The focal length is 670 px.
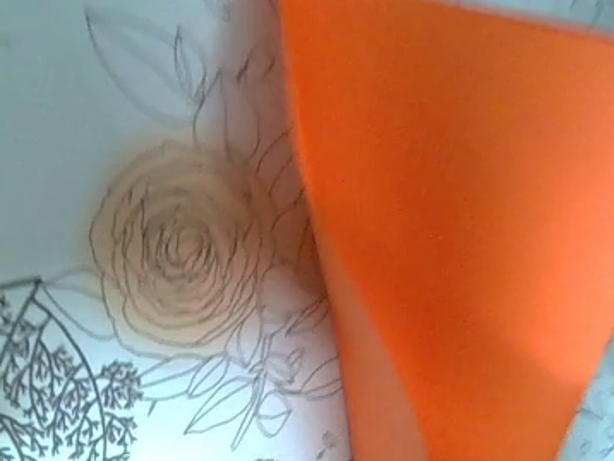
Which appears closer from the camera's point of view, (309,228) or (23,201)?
(23,201)

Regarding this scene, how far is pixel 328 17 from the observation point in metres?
0.131

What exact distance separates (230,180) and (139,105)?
23mm

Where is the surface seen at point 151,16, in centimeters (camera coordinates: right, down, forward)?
(-2.8, -3.9, 12.2)

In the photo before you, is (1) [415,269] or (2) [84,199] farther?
(1) [415,269]

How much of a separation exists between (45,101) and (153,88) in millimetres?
20

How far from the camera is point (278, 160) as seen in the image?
142mm

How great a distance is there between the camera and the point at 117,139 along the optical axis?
11.9 cm

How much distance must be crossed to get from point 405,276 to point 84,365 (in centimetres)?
6.5

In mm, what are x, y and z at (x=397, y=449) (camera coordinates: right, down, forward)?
(19, 47, 139)

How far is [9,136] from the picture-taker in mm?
107

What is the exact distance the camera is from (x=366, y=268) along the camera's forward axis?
0.140m

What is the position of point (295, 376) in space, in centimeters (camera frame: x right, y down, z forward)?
(-0.3, 3.2, 14.7)

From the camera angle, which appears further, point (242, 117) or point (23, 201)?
point (242, 117)

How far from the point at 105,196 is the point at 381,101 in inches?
2.14

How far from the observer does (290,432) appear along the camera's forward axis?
0.147 metres

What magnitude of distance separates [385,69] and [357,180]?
0.022 metres

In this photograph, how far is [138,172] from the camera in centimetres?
12.1

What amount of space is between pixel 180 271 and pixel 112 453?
0.036m

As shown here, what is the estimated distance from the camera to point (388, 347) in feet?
0.463

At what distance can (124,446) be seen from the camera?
12.1 cm
